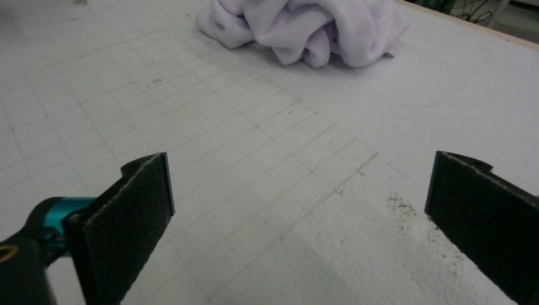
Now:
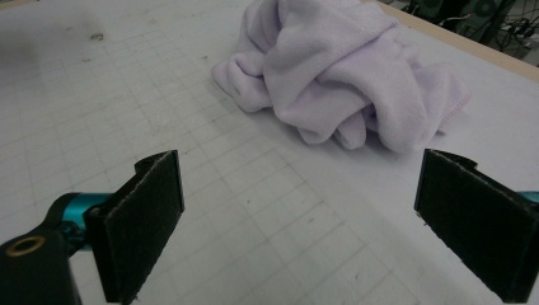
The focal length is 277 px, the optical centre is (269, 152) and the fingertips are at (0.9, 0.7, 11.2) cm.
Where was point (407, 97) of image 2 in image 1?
[359, 11]
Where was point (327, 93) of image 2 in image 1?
[296, 18]
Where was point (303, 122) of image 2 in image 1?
[278, 41]
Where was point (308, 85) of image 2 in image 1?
[281, 11]
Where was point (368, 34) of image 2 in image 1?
out of view
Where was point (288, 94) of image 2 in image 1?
[266, 18]
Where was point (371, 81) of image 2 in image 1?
out of view
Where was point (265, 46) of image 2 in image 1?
out of view
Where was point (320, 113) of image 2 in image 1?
[292, 30]
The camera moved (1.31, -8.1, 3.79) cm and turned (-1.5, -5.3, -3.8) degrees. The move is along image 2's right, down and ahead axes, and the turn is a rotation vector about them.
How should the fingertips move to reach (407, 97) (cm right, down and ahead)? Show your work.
Same point in image 1: (359, 11)
Lens distortion: small
With the camera's turn undone = (359, 11) rotated by (1.5, 5.3, 3.8) degrees = (400, 4)
Shift in y = 4 - 97 = -93 px
Pixels from centre = 4 - 152 = -148 px
Depth = (focal length · move down - pixels from centre · move ahead) / shift = (277 · (-8.1) - (-148) · 3.79) / (-93) = (-2243.7 - (-560.92)) / (-93) = -1682.78 / (-93) = 18.1 cm
Right of the camera = (x - centre x) · depth / focal length = (407 - 269) · 18.1 / 277 = 9.0 cm
Down from the camera = (y - centre y) · depth / focal length = (97 - 152) · 18.1 / 277 = -3.6 cm
From the fingertips = (right, down, depth) - fingertips = (9.0, -3.6, 18.1) - (0.9, 0.7, 11.2) = (8.1, -4.3, 6.9) cm
Would the fingertips close on that exact spot? no
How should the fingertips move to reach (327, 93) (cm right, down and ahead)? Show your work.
Same point in image 1: (296, 18)
Lens distortion: small
With the camera's turn undone = (296, 18) rotated by (1.5, 5.3, 3.8) degrees = (332, 10)
Shift in y = 10 - 93 = -83 px
Pixels from centre = 10 - 152 = -142 px
Depth = (focal length · move down - pixels from centre · move ahead) / shift = (277 · (-8.1) - (-142) · 3.79) / (-83) = (-2243.7 - (-538.18)) / (-83) = -1705.52 / (-83) = 20.5 cm
Right of the camera = (x - centre x) · depth / focal length = (327 - 269) · 20.5 / 277 = 4.3 cm
Down from the camera = (y - centre y) · depth / focal length = (93 - 152) · 20.5 / 277 = -4.4 cm
From the fingertips = (right, down, depth) - fingertips = (4.3, -4.4, 20.5) - (0.9, 0.7, 11.2) = (3.4, -5.1, 9.3) cm
Would the fingertips close on that exact spot? no
